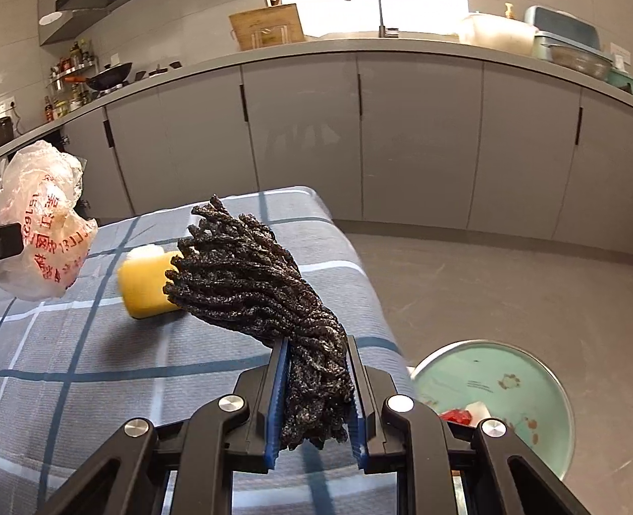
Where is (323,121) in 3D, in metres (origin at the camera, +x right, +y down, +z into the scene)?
(0.026, -0.491, 1.052)

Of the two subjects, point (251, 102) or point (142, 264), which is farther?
point (251, 102)

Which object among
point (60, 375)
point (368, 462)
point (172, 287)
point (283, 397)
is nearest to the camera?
point (368, 462)

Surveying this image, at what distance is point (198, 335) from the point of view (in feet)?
0.82

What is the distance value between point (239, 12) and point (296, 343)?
1.87 meters

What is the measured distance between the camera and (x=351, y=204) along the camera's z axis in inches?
48.04

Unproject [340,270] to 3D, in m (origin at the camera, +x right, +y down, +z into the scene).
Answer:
(0.024, 0.013, 0.309)

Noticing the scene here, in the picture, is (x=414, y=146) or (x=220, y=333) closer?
(x=220, y=333)

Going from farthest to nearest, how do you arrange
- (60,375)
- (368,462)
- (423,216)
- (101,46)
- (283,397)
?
(101,46), (423,216), (60,375), (283,397), (368,462)

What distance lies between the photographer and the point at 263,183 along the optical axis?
1.26 m

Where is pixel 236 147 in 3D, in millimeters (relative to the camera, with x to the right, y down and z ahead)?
(-321, -450, 1186)

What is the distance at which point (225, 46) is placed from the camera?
1.42 metres

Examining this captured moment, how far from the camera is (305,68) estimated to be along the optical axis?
947 millimetres

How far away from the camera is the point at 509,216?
105.8 cm

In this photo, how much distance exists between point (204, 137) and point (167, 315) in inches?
44.36

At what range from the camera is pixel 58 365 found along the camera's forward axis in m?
0.21

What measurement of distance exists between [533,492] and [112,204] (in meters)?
1.98

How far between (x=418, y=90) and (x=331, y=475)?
1074 millimetres

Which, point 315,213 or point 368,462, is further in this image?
point 315,213

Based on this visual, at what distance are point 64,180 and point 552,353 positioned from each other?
109.5 centimetres

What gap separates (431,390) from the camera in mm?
334

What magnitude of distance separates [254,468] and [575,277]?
141.2 centimetres

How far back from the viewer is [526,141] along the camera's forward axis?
2.872 ft
